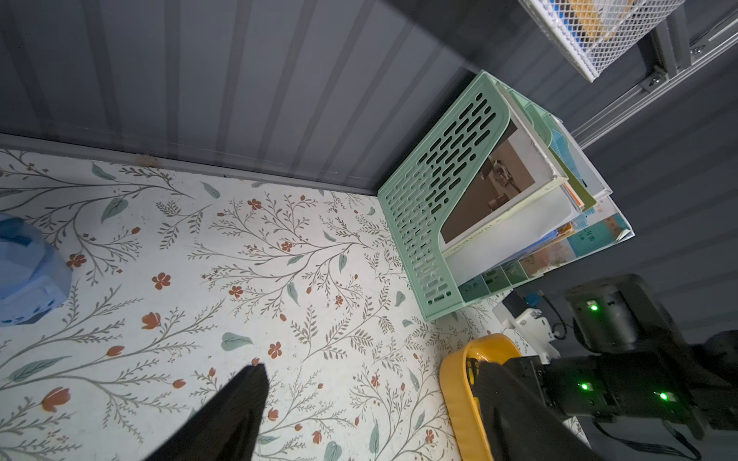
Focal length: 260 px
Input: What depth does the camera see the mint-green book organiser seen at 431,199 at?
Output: Approx. 43.0 centimeters.
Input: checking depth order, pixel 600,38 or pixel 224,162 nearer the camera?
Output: Pixel 600,38.
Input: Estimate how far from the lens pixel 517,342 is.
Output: Approx. 55.3 centimeters.
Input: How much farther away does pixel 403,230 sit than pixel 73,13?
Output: Approx. 26.4 centimeters.
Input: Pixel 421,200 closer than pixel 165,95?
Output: No.
